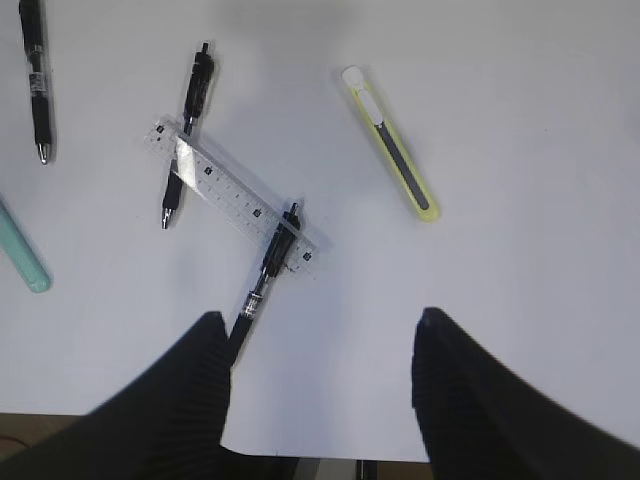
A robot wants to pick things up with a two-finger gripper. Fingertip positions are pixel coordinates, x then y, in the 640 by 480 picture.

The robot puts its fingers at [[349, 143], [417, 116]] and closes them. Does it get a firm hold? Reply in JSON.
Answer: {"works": true}

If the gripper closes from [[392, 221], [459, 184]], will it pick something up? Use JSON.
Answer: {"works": false, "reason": "off_balance"}

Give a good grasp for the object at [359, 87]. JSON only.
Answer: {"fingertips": [[368, 156], [412, 131]]}

